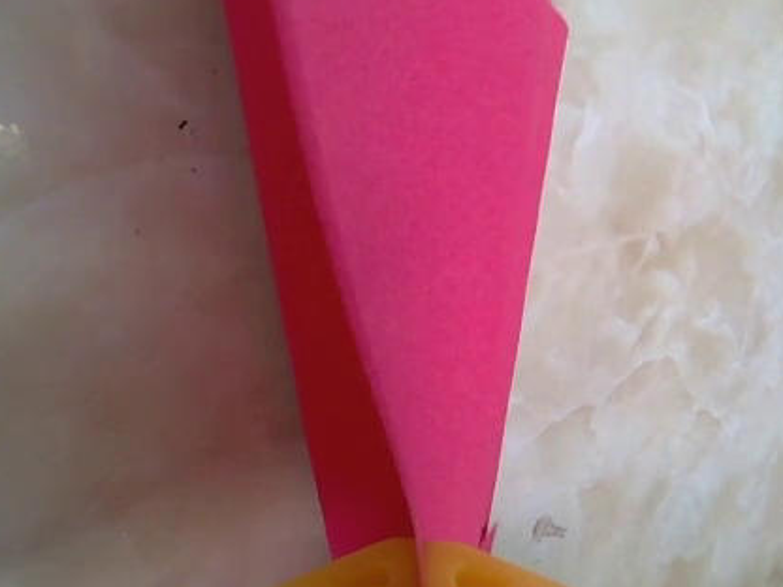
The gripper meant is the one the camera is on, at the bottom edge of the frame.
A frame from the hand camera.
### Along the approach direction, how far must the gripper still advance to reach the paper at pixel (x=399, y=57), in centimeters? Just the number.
4.8

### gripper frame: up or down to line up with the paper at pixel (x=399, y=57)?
up

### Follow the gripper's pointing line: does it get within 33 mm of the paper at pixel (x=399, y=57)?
no

